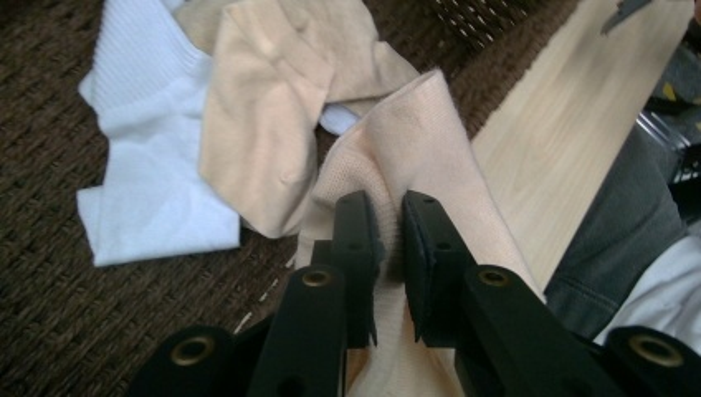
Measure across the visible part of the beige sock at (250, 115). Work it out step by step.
Real span ≈ 6.6 cm
Edges: (205, 108), (312, 125)
Span in pixels = √((312 − 205)² + (125 − 108)²) = 108 px
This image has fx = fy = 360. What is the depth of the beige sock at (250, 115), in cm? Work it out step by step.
Depth = focal length × real span ÷ span in pixels = 360 × 6.6 ÷ 108 = 22.0 cm
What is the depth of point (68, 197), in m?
0.214
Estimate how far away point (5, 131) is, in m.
0.209
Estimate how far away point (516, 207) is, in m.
0.306
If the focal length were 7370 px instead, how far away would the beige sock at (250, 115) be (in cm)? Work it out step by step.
Depth = focal length × real span ÷ span in pixels = 7370 × 6.6 ÷ 108 = 450.4 cm
